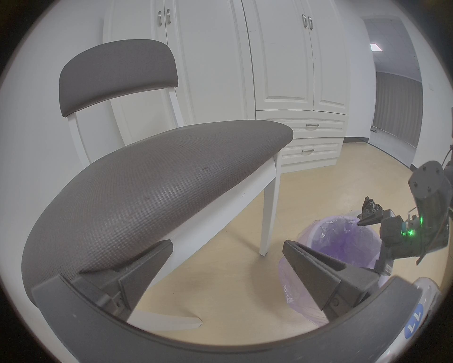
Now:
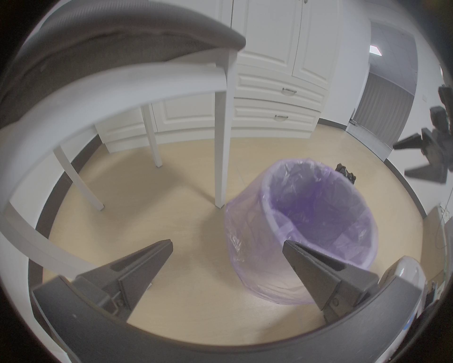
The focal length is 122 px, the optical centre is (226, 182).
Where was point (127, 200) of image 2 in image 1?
hidden
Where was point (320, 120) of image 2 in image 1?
[344, 139]
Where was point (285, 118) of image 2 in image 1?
[311, 152]
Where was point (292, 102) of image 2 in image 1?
[316, 135]
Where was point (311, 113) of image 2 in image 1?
[335, 140]
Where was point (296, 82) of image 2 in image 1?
[317, 116]
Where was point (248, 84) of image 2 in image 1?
hidden
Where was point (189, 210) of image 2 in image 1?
[236, 255]
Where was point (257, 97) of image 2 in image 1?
hidden
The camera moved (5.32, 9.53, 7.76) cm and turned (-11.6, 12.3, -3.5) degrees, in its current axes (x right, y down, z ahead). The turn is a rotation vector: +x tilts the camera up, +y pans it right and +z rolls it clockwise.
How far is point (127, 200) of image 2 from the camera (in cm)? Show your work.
Match in image 1: hidden, so can't triangulate
Depth by eye ≈ 39.9 cm
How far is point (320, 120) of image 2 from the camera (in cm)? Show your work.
Match in image 1: (344, 139)
Lens distortion: too large to triangulate
Depth by eye ≈ 139.4 cm
